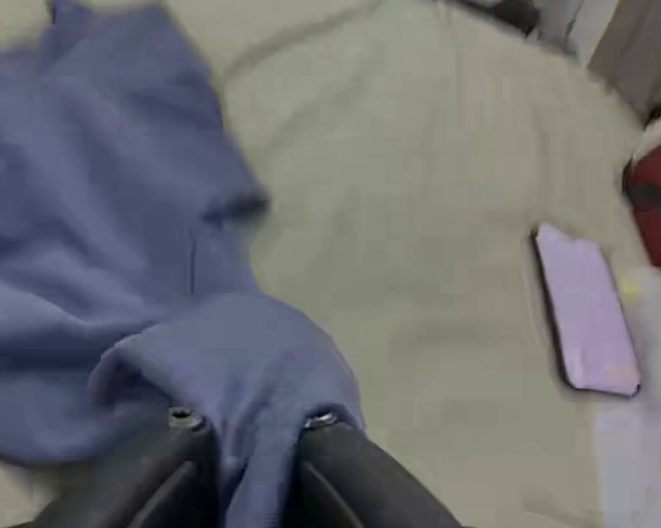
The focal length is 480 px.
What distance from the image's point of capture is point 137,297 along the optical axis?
0.748 feet

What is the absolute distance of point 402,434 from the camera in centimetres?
24.7

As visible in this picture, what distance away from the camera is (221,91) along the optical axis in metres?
0.40

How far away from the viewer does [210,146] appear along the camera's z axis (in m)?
0.33

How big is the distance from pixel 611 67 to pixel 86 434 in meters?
1.06

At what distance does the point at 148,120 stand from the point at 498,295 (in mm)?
287

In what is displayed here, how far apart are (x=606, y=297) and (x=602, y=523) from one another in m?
0.20

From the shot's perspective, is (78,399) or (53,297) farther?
(53,297)

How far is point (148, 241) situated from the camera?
0.26 meters

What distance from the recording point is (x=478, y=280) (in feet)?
1.13

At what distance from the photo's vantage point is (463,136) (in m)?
0.49

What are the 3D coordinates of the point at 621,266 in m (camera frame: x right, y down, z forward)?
(0.282, 0.012, 0.419)

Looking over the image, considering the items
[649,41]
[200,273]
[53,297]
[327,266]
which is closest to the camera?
[53,297]

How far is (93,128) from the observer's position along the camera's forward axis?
285 mm

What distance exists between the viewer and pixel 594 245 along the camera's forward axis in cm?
42.1

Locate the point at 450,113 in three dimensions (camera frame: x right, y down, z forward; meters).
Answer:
(0.140, -0.165, 0.517)

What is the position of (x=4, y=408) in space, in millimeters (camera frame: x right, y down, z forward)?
(-136, 69, 171)

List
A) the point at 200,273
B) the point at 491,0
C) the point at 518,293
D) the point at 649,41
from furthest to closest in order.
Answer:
1. the point at 491,0
2. the point at 649,41
3. the point at 518,293
4. the point at 200,273

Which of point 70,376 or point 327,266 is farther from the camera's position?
point 327,266

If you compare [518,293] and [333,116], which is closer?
[518,293]

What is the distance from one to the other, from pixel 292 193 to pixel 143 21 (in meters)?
0.26

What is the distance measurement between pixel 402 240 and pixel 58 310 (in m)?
0.24

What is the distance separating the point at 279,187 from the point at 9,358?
0.707ft
